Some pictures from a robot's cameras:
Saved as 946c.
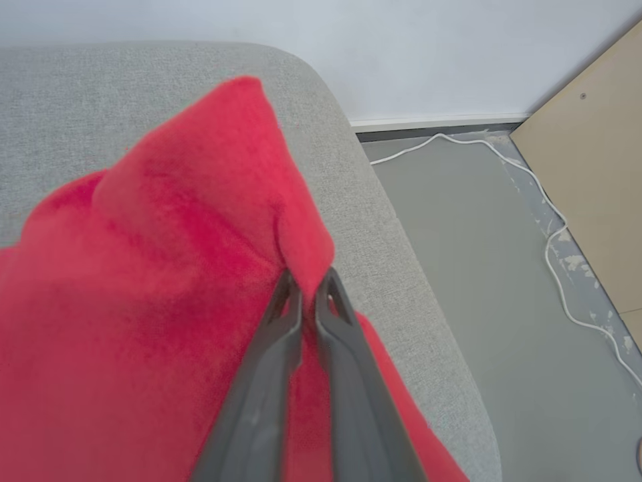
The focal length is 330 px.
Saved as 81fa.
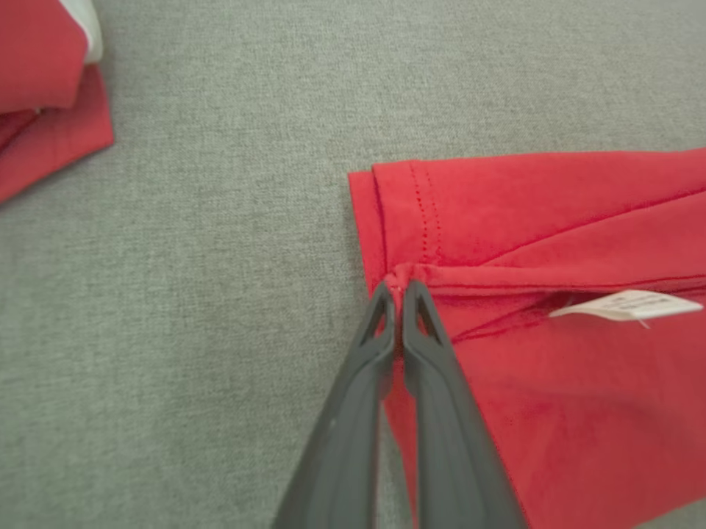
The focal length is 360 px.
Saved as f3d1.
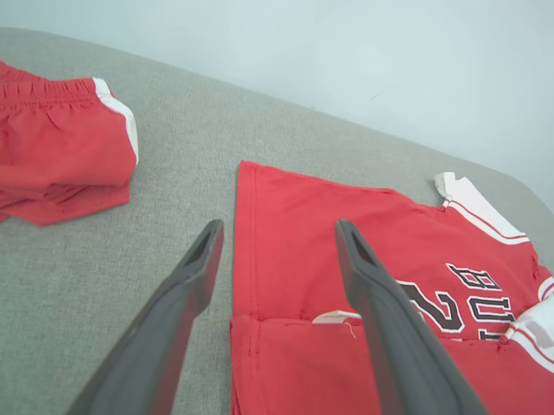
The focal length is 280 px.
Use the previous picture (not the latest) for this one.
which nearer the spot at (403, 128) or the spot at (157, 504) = spot at (157, 504)
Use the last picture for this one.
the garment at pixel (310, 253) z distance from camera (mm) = 237
